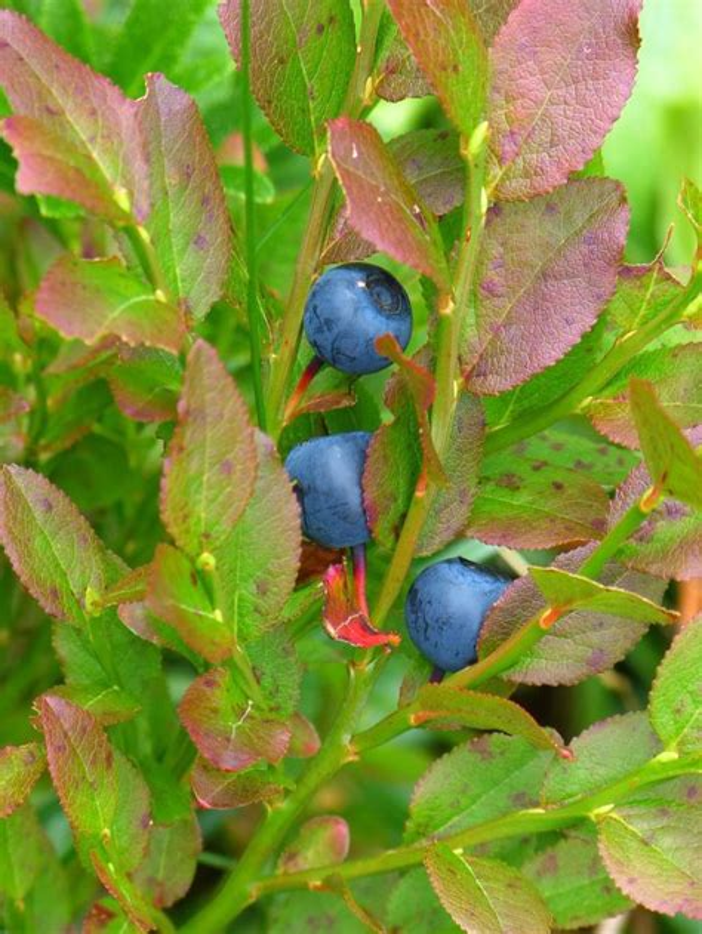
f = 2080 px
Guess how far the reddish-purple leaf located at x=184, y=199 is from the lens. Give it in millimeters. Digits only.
133
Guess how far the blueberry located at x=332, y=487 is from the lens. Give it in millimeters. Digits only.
132
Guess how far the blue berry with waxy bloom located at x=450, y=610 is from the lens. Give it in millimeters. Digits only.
135
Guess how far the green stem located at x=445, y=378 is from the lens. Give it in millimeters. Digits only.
130
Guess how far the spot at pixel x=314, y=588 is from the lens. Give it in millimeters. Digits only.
141
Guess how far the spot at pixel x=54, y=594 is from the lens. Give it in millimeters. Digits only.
141
